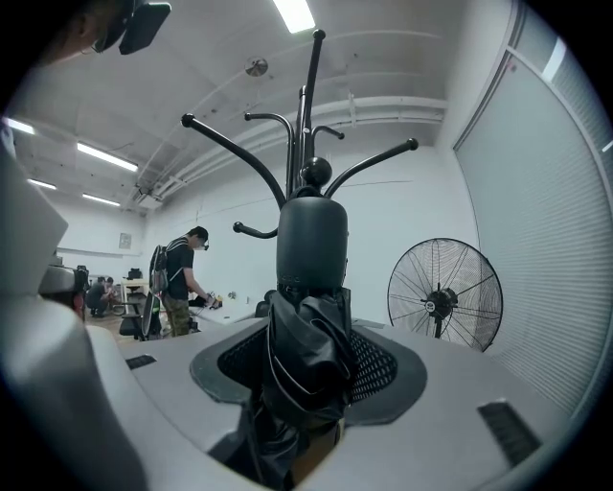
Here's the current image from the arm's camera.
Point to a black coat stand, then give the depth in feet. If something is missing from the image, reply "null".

[305, 126], 0.7 feet

